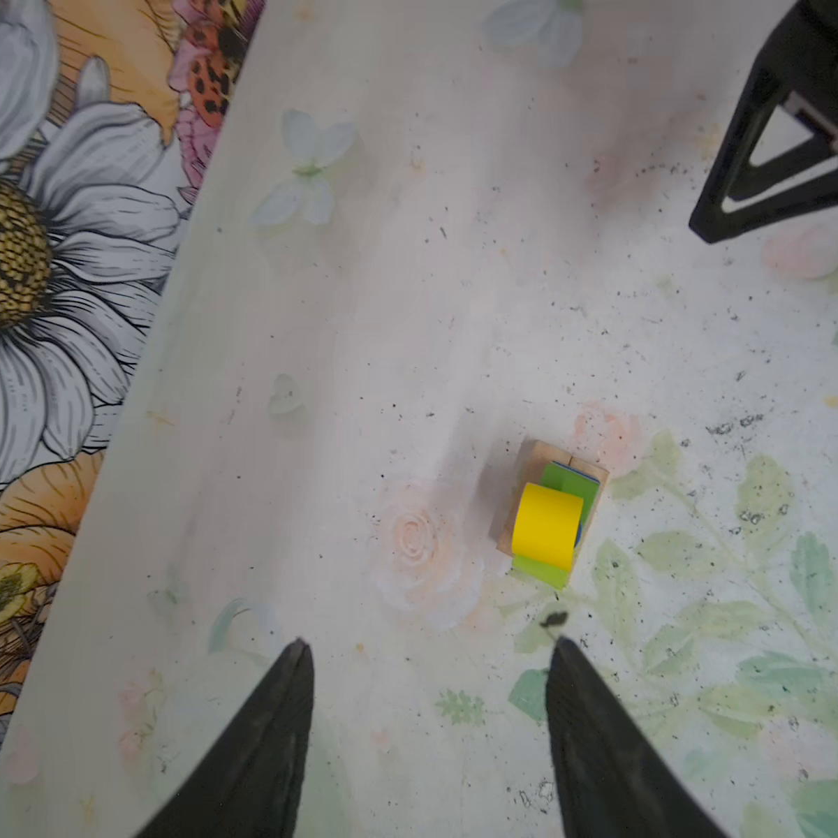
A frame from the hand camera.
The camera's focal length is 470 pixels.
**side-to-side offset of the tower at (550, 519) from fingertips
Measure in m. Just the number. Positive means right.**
+0.061

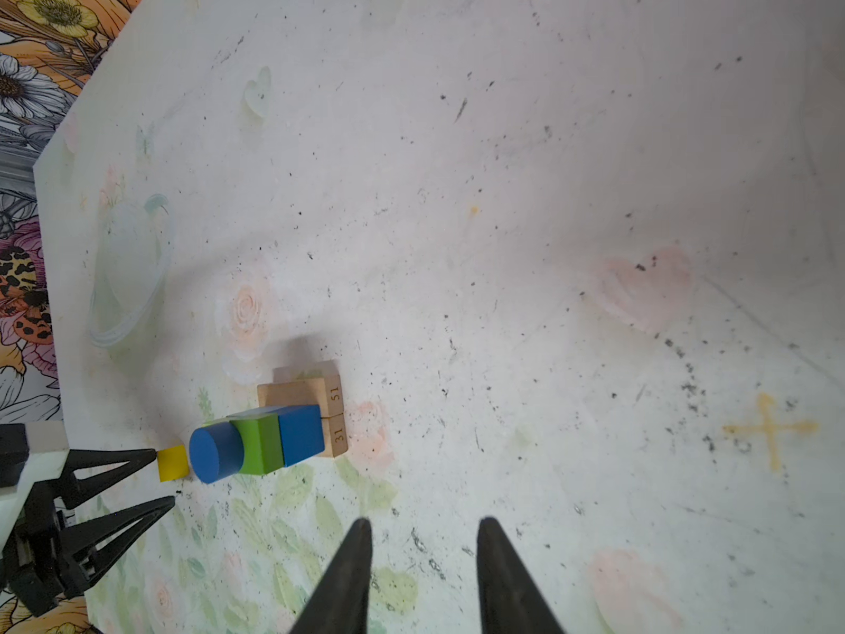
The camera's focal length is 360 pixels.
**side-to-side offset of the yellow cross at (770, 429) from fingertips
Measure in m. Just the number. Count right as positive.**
+0.131

